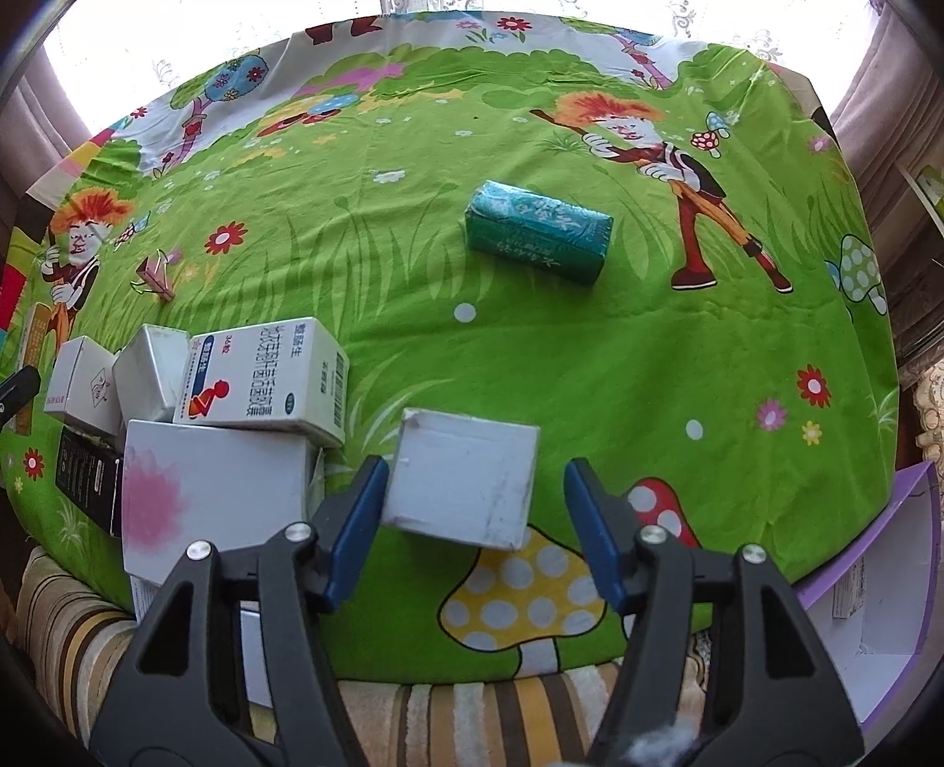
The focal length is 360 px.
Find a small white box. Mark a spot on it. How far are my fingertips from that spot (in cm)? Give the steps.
Where the fingertips would meet: pixel (480, 467), depth: about 12.9 cm
Small white box: pixel (464, 481), depth: about 10.6 cm
Ahead = object depth - fingertip depth = 10.6 - 12.9 = -2.3 cm
Right of the fingertips: about -0.5 cm
Down from the fingertips: about -0.2 cm
Total distance = sqrt(ahead^2 + right^2 + down^2) = sqrt((-2.3)^2 + (-0.5)^2 + (-0.2)^2) = 2.4 cm
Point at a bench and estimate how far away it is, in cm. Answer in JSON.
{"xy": [590, 366], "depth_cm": 15.7}
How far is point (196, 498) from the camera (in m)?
0.095
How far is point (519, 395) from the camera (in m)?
0.152
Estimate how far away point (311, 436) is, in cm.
12.1
